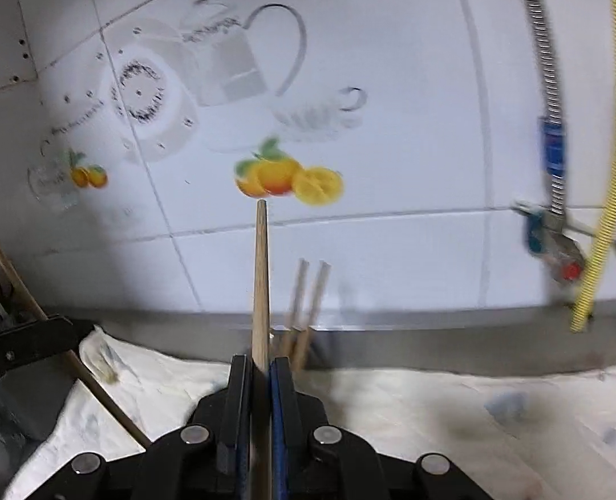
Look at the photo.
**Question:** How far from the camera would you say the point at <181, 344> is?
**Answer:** The estimated depth of the point at <181, 344> from the camera is 430 millimetres.

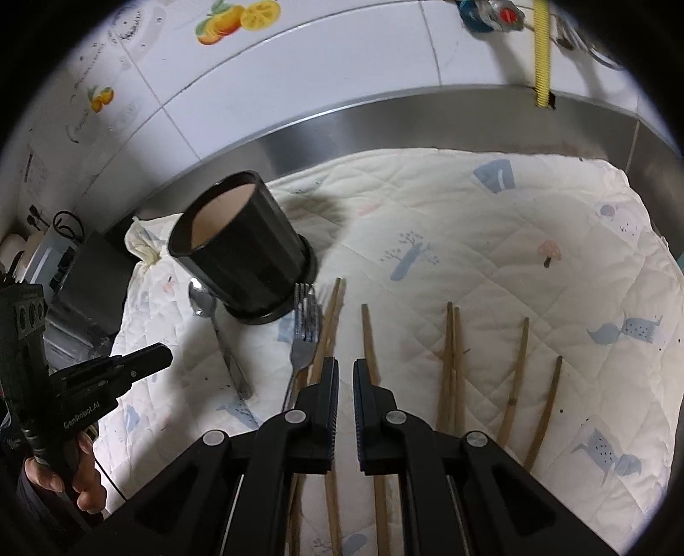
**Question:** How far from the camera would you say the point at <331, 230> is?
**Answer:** The estimated depth of the point at <331, 230> from the camera is 291 millimetres.

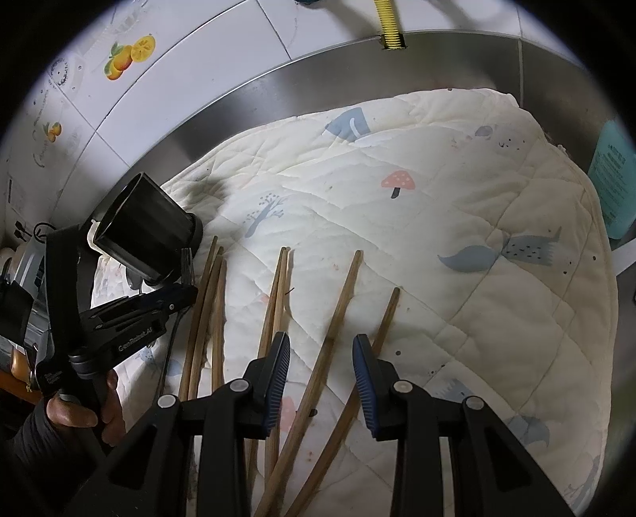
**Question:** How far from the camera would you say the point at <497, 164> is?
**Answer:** The estimated depth of the point at <497, 164> from the camera is 154 millimetres.

